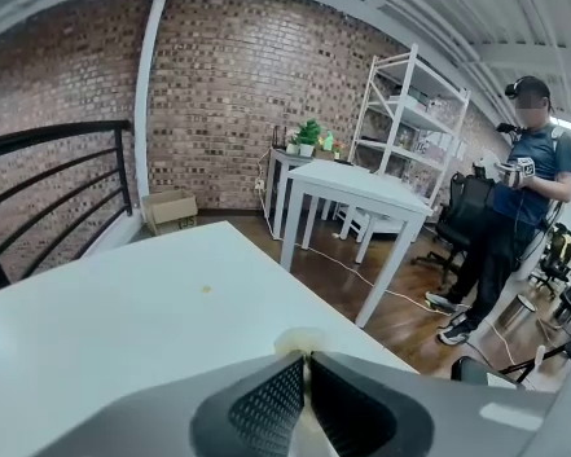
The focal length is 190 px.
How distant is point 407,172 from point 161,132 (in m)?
2.782

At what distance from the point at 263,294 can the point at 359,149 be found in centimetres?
236.0

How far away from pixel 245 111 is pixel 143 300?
6.325ft

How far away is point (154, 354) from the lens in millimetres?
105

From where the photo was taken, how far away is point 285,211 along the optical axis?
6.796 feet

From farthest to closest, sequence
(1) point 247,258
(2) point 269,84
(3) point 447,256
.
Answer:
1. (3) point 447,256
2. (2) point 269,84
3. (1) point 247,258

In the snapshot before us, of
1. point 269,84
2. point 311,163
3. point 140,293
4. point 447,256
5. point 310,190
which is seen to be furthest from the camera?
point 447,256

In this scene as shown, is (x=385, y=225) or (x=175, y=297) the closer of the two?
(x=175, y=297)

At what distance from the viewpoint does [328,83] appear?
1.703m

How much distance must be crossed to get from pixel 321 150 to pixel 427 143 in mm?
1494

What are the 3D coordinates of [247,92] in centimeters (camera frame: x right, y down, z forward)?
(-35.1, -121.0, 161.5)

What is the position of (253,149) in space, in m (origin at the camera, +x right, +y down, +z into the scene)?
(-0.317, -0.763, 1.875)

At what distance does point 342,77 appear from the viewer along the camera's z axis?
168.8 centimetres

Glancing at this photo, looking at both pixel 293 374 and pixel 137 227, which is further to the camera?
pixel 137 227

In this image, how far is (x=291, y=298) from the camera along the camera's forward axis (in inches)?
6.64

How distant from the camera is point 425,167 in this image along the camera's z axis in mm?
2249

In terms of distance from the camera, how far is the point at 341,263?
1590 millimetres

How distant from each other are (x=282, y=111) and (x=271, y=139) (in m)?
0.278

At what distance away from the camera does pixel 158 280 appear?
170 mm

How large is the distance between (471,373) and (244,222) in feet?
6.699

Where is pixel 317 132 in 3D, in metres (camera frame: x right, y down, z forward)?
(0.218, -0.695, 1.358)

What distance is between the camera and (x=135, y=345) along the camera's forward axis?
4.26 inches

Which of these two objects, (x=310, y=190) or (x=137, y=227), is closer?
(x=310, y=190)
